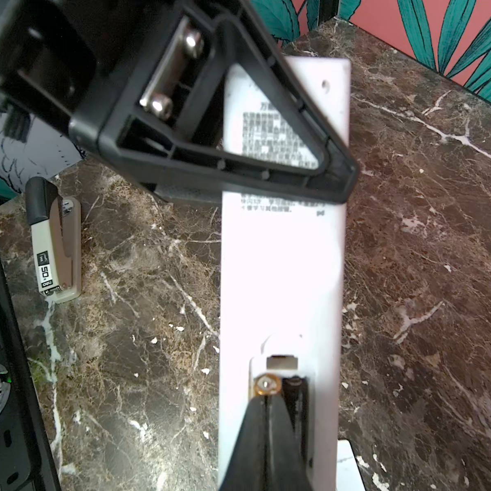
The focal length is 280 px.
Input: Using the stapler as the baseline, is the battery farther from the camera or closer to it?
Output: closer
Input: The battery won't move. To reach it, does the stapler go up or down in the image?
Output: down
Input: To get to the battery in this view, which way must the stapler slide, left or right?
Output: right
